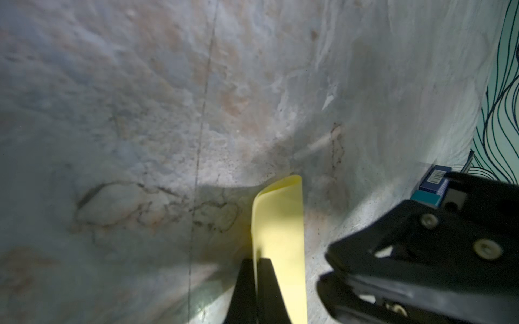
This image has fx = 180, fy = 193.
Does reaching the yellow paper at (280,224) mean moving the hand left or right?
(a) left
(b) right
(b) right
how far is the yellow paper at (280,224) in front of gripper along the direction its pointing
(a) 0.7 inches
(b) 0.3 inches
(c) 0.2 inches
(a) 0.7 inches
